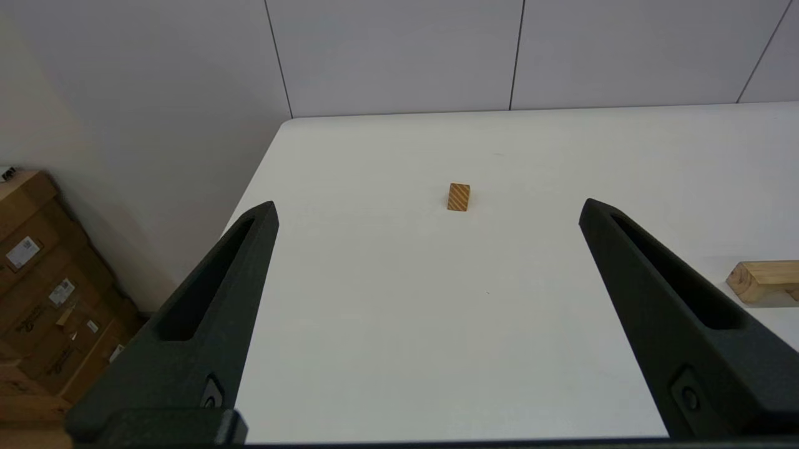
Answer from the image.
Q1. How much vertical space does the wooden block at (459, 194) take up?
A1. About 2.2 cm.

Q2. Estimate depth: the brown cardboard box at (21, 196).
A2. About 83.4 cm.

